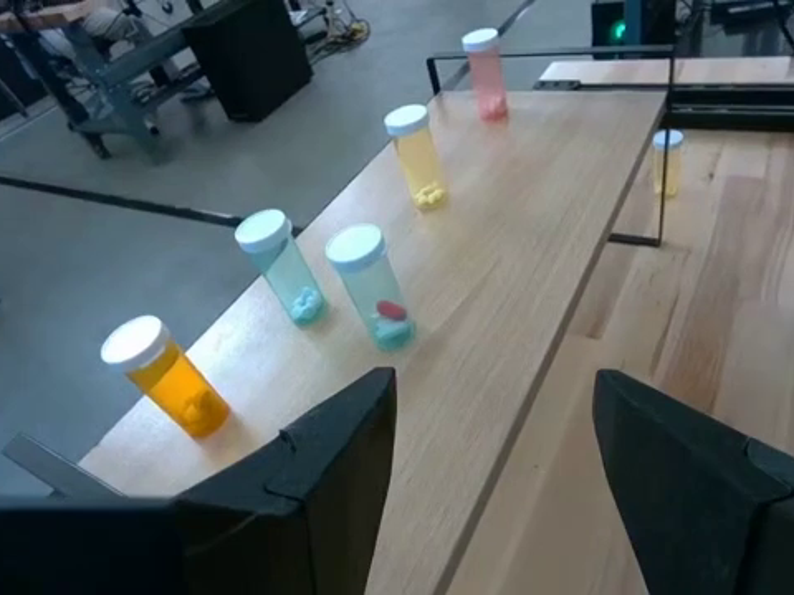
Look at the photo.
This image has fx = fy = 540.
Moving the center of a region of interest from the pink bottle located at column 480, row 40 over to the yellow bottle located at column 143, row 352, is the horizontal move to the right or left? Left.
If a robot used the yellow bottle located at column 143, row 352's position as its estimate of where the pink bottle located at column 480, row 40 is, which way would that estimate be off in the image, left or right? Left.
